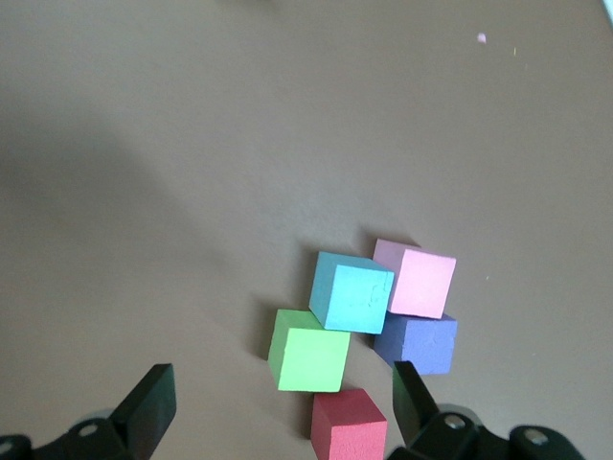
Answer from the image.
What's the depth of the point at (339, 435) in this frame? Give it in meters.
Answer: 0.359
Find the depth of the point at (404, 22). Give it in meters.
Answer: 0.379
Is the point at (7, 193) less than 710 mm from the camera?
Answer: Yep
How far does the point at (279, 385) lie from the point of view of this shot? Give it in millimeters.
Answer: 335
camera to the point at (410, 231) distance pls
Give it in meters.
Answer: 0.415
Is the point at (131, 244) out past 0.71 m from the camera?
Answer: Nope
